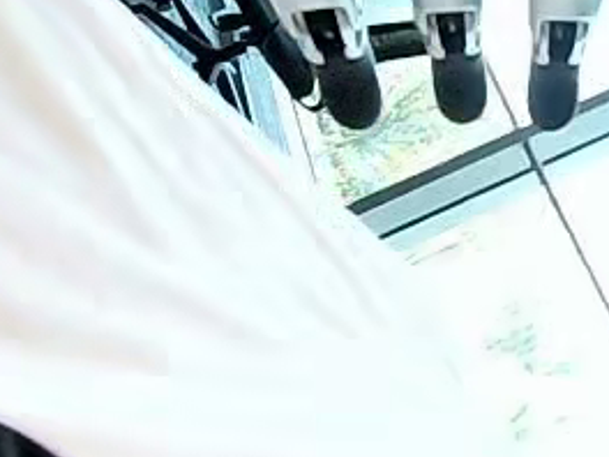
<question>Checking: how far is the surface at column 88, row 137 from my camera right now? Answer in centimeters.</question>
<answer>About 51 centimeters.</answer>
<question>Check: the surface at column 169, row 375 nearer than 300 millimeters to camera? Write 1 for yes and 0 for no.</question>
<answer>0</answer>
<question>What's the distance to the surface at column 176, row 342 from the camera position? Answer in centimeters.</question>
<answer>About 45 centimeters.</answer>
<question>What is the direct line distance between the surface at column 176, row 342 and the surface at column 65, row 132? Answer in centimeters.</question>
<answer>About 15 centimeters.</answer>
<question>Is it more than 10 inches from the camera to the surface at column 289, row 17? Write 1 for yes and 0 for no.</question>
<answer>0</answer>
